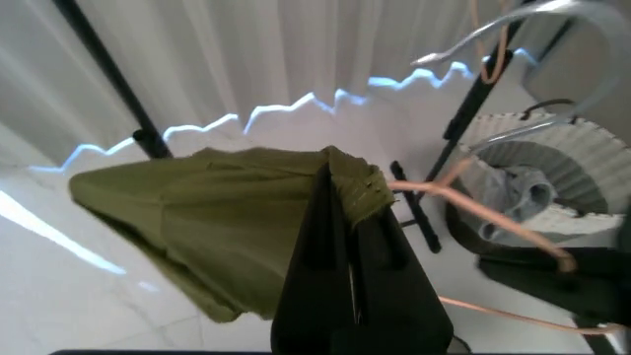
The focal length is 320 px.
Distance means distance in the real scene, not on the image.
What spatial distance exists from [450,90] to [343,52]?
63.2 centimetres

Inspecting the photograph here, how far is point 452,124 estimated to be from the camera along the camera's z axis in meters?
0.86

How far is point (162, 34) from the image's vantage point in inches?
41.97

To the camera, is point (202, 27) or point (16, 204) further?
point (16, 204)

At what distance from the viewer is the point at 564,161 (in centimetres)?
104.5

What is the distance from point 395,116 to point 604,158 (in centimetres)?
79.0

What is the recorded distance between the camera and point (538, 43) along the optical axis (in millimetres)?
1639

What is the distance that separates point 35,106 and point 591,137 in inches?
73.41

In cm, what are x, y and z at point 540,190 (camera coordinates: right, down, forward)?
(51.4, 2.4, 72.4)

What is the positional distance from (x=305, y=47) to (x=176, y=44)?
0.48m

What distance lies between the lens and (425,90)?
161.3 cm

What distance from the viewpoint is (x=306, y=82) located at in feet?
4.79

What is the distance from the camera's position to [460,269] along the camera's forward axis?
1.18 meters

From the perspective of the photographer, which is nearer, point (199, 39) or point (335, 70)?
point (199, 39)

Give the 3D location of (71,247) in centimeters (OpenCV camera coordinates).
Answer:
(-93.3, 25.6, 121.3)

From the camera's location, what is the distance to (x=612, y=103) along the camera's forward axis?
4.291 ft

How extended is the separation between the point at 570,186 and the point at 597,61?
2.187 feet

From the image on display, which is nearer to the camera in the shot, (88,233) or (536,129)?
(536,129)

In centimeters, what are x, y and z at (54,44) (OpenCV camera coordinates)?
(-81.9, -42.7, 99.3)

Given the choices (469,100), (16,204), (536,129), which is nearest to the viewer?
(469,100)

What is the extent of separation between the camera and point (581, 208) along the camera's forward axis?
1.04m

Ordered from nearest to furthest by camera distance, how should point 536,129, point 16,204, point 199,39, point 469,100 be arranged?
1. point 469,100
2. point 536,129
3. point 199,39
4. point 16,204

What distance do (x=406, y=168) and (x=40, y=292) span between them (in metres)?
1.48
